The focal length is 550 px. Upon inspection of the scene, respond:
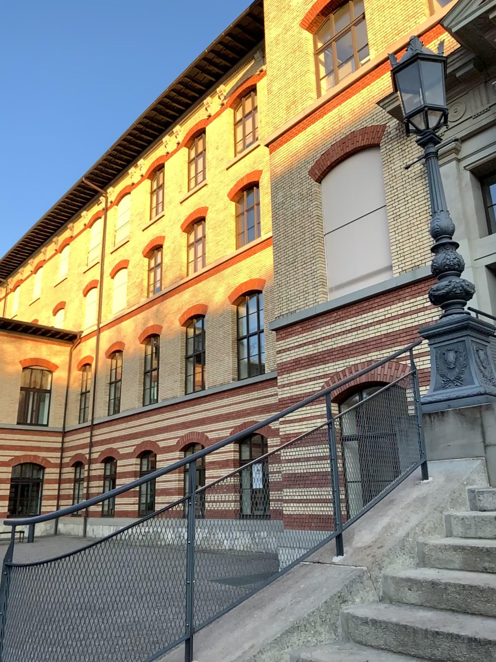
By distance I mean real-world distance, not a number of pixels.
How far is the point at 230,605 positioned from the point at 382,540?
0.97 meters

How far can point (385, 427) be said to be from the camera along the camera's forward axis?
374 cm

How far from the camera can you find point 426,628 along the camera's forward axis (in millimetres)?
2475

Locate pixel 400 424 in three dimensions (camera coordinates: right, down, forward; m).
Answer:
(1.09, 0.71, 3.91)

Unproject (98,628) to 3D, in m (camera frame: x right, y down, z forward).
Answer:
(-0.71, 1.44, 2.61)

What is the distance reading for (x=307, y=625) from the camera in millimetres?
2744

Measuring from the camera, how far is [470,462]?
4051 mm

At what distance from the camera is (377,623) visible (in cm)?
262

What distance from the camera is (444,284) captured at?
4.90 m

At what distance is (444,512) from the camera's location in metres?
3.53

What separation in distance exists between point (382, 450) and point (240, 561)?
4.20 feet

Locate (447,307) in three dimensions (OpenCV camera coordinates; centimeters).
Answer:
(176, -14, 486)

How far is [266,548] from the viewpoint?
9.75ft

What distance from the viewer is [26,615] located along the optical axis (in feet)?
8.79
